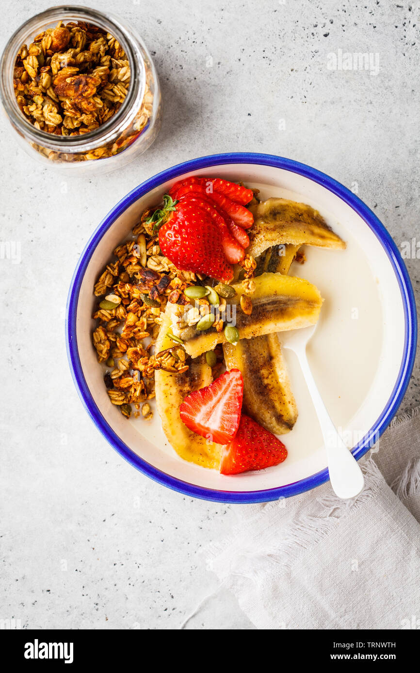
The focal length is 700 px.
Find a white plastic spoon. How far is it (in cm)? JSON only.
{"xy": [332, 439], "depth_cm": 35.0}
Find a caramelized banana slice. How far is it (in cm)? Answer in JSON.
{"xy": [173, 401], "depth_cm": 35.9}
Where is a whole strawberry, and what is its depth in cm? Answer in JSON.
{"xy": [195, 243], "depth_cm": 33.5}
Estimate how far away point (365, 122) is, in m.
0.381
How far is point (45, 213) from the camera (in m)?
0.382
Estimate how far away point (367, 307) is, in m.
0.373
